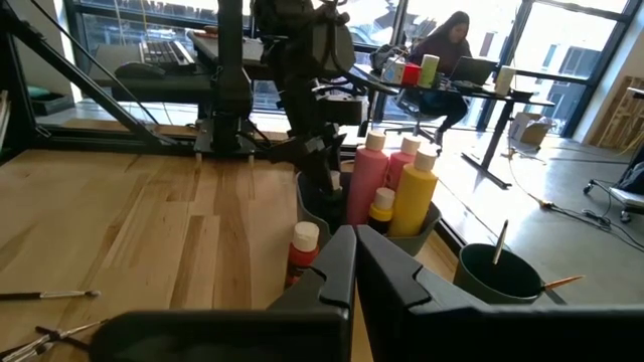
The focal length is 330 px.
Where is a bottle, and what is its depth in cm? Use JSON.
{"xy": [372, 160], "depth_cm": 46.6}
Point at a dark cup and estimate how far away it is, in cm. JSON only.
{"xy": [506, 283], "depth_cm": 35.7}
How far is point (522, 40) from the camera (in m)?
3.815
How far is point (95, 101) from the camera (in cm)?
60.1
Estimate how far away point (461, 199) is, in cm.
260.1
